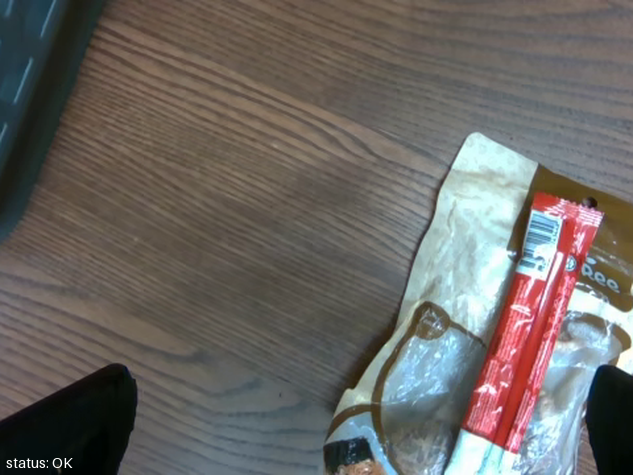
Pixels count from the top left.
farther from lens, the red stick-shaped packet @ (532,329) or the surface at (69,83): The surface at (69,83)
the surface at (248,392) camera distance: 261 mm
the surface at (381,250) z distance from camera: 250 mm
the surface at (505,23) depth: 242 mm
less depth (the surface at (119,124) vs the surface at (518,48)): The surface at (518,48)
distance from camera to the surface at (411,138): 249 mm
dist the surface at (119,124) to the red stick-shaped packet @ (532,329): 266 mm
